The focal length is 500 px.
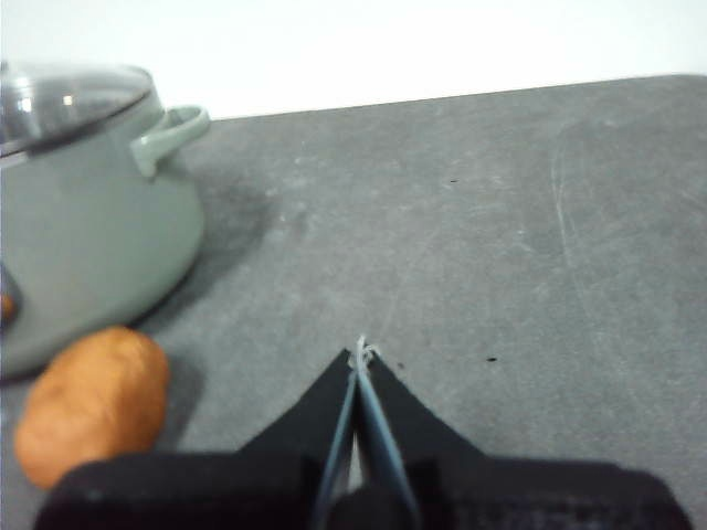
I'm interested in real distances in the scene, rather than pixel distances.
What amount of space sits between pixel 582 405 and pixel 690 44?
648 mm

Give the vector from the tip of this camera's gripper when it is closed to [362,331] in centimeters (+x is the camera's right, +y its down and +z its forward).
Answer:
(-0.1, 1.5, 19.8)

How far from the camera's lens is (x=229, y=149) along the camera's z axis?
2.094ft

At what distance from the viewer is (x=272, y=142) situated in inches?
25.22

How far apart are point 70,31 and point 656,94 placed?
0.794m

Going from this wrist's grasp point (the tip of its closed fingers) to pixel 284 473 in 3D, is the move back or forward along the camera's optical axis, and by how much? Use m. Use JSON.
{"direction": "back", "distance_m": 0.067}

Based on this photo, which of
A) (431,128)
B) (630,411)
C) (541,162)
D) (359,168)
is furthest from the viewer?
(431,128)

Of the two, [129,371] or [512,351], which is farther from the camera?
[512,351]

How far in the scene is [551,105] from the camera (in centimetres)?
64.2

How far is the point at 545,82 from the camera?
71.4cm

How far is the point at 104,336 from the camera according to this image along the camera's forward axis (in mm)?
267

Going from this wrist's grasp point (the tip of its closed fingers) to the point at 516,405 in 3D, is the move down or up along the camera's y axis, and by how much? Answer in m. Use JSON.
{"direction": "down", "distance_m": 0.044}

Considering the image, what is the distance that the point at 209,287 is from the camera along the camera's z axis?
38.4 cm

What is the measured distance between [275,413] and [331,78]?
1.866 ft

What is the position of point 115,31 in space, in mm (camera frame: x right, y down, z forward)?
(-345, -325, 700)

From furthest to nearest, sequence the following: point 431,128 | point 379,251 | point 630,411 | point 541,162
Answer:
point 431,128 → point 541,162 → point 379,251 → point 630,411

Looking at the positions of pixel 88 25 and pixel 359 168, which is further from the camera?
pixel 88 25

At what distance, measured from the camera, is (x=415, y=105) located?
706mm

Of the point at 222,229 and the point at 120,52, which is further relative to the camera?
the point at 120,52

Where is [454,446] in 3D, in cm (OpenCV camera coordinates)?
(1.5, 3.1, 8.4)

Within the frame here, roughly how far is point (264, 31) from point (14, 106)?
1.250 ft

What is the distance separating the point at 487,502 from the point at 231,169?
1.863 ft

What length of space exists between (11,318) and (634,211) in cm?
43.9

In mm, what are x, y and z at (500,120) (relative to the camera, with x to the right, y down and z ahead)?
(171, -176, 615)

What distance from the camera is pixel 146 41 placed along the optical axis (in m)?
0.706

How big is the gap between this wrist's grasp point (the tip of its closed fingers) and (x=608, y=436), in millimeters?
172

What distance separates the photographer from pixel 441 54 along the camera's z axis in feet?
2.291
